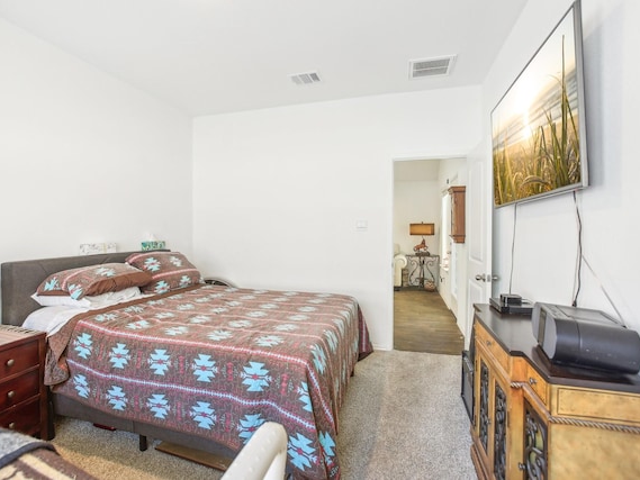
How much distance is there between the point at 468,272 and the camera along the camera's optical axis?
324cm

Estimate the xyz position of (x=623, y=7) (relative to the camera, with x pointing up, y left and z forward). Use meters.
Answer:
(0.88, -1.14, 1.24)

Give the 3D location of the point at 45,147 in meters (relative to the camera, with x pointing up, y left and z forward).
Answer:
(0.72, 2.16, 2.35)

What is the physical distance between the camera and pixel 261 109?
3.81 meters

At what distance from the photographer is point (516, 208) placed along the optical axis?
230 centimetres

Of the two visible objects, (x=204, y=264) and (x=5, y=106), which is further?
(x=204, y=264)

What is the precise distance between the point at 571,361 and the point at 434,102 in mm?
2985

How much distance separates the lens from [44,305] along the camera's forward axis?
2.15 m

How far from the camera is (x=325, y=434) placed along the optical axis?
1475 millimetres

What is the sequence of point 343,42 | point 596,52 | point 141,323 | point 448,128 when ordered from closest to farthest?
point 596,52 → point 141,323 → point 343,42 → point 448,128

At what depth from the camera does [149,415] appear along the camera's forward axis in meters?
1.66

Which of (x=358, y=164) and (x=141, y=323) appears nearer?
(x=141, y=323)

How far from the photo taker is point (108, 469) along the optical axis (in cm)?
165

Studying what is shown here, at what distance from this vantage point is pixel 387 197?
349 cm

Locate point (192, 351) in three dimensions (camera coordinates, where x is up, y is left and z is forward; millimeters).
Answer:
(-586, 671, 1612)

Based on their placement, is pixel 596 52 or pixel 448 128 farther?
pixel 448 128

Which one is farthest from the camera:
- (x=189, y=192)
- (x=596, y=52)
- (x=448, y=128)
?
(x=189, y=192)

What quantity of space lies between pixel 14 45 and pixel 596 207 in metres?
3.70

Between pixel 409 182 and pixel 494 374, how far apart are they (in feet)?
21.8

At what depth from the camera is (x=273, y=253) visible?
3835mm

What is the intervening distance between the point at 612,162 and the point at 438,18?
1.65m

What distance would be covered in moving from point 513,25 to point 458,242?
9.04ft

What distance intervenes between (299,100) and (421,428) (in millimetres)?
3346
